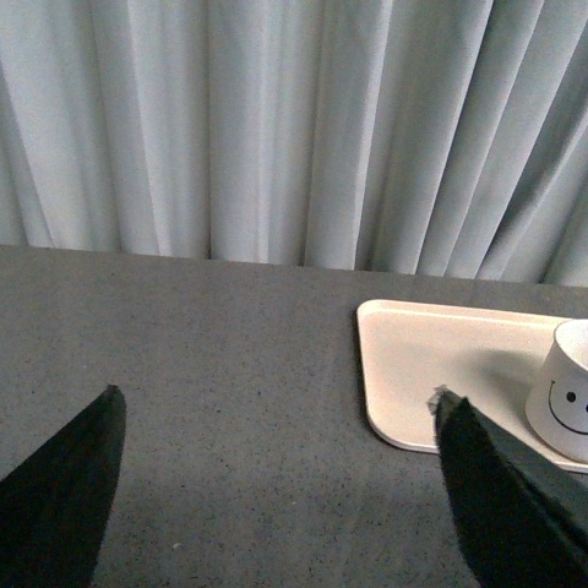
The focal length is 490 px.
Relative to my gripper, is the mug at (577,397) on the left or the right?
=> right
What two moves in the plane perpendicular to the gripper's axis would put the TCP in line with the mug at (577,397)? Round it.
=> 26 cm right; 18 cm down
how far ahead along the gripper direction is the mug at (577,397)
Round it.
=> approximately 21 cm
